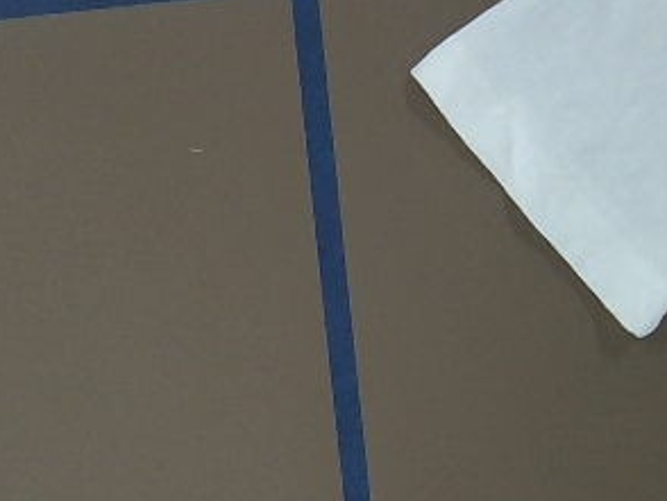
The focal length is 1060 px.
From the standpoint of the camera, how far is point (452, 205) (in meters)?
0.394

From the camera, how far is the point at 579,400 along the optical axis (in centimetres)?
39.3

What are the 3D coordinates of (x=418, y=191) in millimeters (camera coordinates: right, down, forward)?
(32, -22, 394)

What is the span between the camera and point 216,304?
0.397 meters

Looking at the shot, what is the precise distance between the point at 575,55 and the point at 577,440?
0.469 ft

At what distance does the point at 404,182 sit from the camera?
394 mm

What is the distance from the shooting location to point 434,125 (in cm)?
39.3

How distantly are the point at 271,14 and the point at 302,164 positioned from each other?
55 millimetres

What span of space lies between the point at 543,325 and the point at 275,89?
0.435ft

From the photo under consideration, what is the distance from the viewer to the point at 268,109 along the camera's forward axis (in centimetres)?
39.5

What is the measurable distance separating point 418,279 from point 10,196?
0.511 ft

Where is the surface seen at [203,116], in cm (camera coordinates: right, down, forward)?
(-4.8, -4.9, 39.6)

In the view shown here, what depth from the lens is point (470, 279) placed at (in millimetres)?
394

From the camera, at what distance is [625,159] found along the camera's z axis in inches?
15.32

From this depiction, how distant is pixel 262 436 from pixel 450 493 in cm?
7.5

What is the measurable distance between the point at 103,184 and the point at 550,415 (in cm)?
18.9

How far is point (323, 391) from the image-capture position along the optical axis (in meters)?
0.396

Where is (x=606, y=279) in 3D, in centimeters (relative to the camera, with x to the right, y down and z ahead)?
(10.1, 1.1, 38.8)
